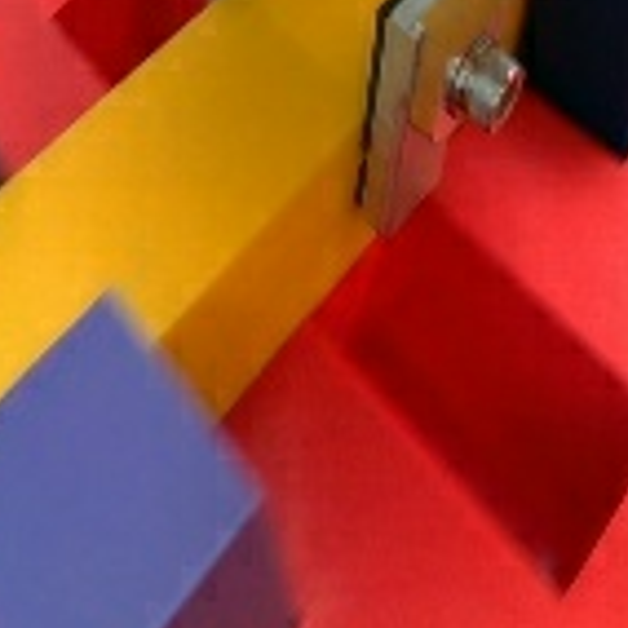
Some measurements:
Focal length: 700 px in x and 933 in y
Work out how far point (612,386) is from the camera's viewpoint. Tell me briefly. It's about 14.1 cm away.
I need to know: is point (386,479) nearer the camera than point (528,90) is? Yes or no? Yes
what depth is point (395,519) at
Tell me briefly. Roughly 13.0 cm from the viewpoint.
